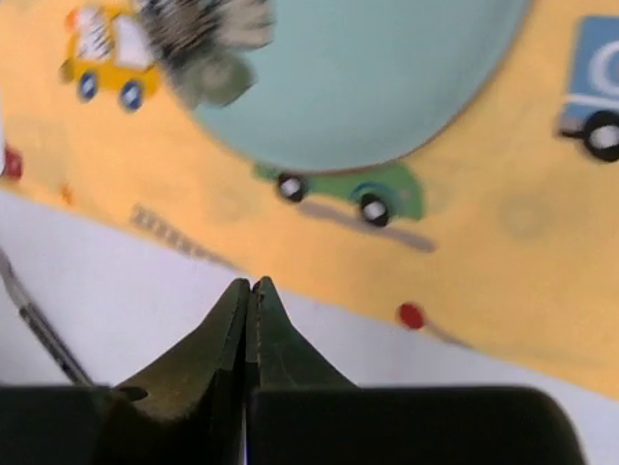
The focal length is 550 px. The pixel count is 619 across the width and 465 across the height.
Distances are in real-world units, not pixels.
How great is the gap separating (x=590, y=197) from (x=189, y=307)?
0.239 m

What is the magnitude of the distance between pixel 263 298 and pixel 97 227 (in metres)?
0.286

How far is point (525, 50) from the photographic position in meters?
0.212

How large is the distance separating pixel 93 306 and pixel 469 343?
280 mm

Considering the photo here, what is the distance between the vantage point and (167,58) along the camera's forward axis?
0.933 feet

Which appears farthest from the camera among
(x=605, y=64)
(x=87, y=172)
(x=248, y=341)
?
(x=87, y=172)

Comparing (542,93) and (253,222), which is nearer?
(542,93)

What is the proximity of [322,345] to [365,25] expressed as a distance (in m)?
0.168

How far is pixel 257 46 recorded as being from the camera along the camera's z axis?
264 millimetres

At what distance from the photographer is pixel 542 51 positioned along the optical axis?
209mm

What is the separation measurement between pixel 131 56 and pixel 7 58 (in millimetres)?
131

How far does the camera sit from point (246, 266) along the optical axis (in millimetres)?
316

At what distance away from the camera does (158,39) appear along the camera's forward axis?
285 mm

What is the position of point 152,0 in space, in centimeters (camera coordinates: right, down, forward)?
(-8.3, -12.3, 28.1)

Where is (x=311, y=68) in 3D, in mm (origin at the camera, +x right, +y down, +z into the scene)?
(1, -76, 253)

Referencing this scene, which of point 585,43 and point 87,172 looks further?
point 87,172

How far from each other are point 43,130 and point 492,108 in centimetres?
30.6

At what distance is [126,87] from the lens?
322 millimetres

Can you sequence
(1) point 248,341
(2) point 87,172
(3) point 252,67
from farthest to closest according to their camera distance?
(2) point 87,172
(3) point 252,67
(1) point 248,341

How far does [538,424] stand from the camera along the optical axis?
34 millimetres

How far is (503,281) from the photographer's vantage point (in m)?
0.243

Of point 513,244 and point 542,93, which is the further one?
point 513,244

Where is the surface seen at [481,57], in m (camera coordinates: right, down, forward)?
(0.064, -0.065, 0.206)
